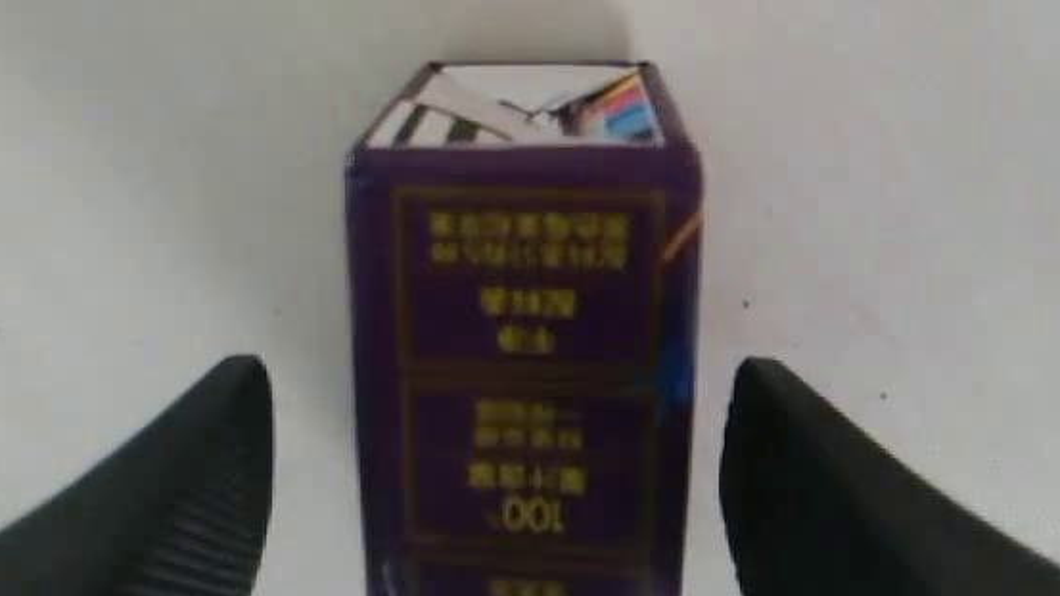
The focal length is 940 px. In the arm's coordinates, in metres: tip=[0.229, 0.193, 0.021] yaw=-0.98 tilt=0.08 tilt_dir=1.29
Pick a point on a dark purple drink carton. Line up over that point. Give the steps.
Dark purple drink carton: pixel (530, 388)
Where the gripper would land: (504, 423)
Error right in the image ≈ 0.003 m
Error up in the image ≈ 0.019 m
Image right, in the arm's axes = (cos(yaw), sin(yaw)) = (cos(-0.98), sin(-0.98)) = (0.557, -0.830)
Image up, in the arm's axes = (-sin(yaw), cos(yaw)) = (0.830, 0.557)
Move = error right × image right + error up × image up = 0.003 × (0.557, -0.830) + 0.019 × (0.830, 0.557) = (0.017, 0.008) m
Target = tip + move = (0.229, 0.193) + (0.017, 0.008) = (0.246, 0.201) m
Distance to move = √(0.017² + 0.008²) = 0.019 m
Lined up to begin with (within 0.02 m)? 0.019 < 0.02, so yes
